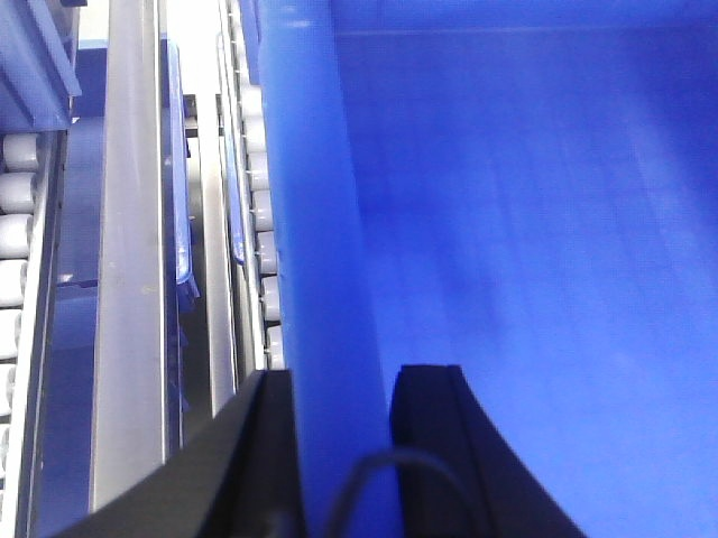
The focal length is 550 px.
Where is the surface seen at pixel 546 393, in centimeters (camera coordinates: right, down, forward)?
(9.7, 7.2, 26.6)

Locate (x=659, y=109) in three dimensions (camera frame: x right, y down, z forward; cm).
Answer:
(17.9, -7.7, 31.7)

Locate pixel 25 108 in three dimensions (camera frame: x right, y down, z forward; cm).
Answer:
(-23.8, -10.1, 41.4)

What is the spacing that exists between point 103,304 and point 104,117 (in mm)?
141

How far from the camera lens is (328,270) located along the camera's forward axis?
4.30 inches

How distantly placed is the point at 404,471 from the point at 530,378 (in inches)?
8.06

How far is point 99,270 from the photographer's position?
0.34m

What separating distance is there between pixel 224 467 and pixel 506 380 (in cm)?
21.3

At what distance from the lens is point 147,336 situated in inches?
12.80

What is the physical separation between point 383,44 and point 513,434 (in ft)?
0.71

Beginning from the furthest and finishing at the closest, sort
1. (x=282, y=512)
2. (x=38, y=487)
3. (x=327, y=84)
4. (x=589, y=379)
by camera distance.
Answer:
(x=38, y=487), (x=589, y=379), (x=327, y=84), (x=282, y=512)

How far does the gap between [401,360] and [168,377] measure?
0.14 m

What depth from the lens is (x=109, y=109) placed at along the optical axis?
39.2cm

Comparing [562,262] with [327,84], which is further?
[562,262]

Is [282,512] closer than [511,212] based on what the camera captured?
Yes

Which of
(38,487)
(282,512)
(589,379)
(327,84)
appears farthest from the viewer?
(38,487)

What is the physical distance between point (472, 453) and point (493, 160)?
238 mm

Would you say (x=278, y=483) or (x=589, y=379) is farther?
(x=589, y=379)

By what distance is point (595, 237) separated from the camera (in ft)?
0.97

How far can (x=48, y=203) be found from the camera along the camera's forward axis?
0.42 meters

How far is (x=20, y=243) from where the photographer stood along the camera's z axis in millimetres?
391

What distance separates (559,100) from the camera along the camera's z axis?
31.3cm

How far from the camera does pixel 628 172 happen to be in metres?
0.31
